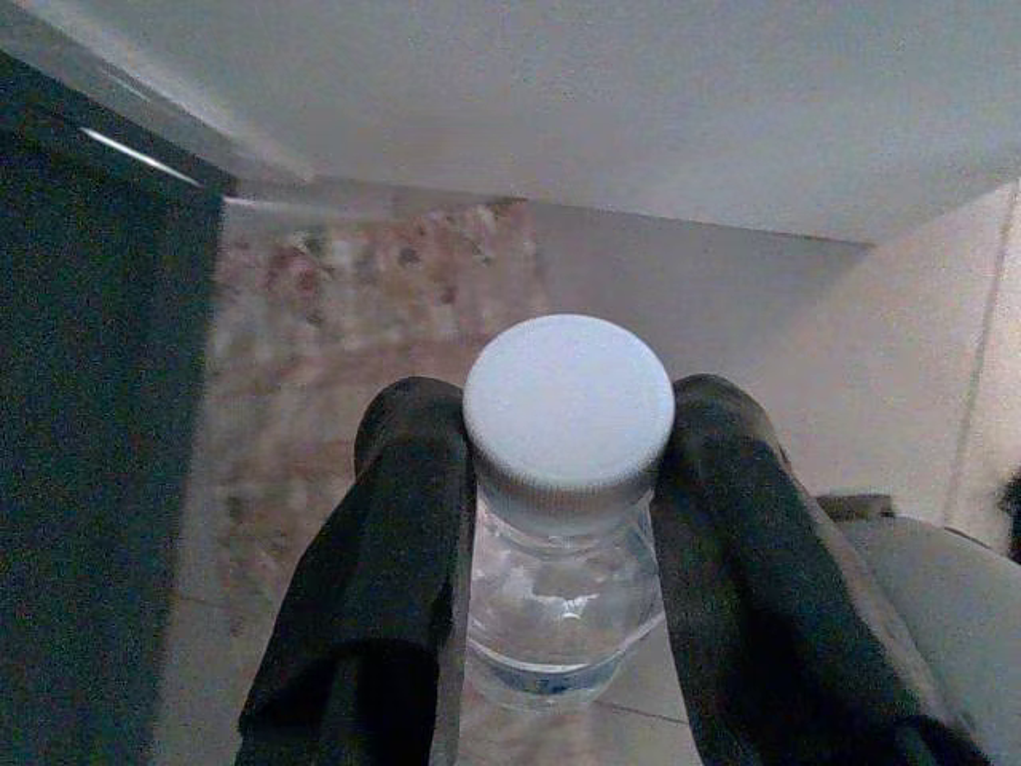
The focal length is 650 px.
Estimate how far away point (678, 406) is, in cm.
8.4
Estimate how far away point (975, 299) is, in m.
0.61
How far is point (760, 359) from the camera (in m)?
0.64
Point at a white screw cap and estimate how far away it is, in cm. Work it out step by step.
Position in the image: (568, 398)
Edges: (569, 315), (569, 535)
Apparent size = 535 - 315 = 220 px
Actual size: about 3.1 cm
Depth = focal length * actual size / apparent size = 650 * 3.1 / 220 = 9.2 cm
